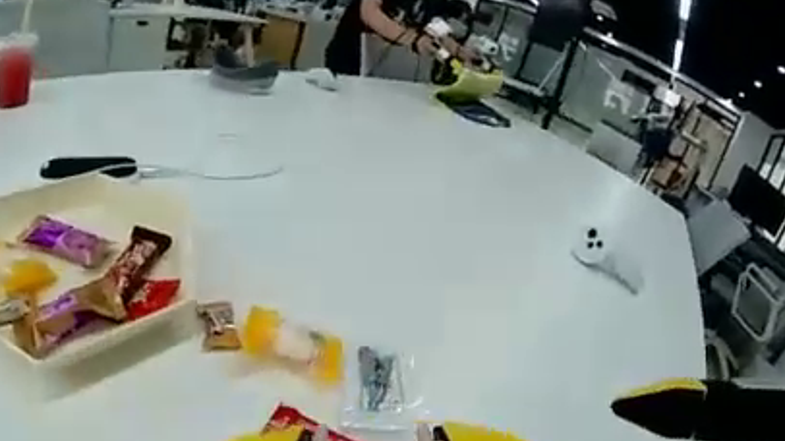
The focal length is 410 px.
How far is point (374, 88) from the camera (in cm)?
121.4
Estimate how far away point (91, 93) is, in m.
0.605
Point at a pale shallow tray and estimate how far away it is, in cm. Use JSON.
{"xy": [105, 204], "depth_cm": 32.2}
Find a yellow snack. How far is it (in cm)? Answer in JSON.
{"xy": [267, 337], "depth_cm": 25.3}
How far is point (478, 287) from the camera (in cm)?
41.3
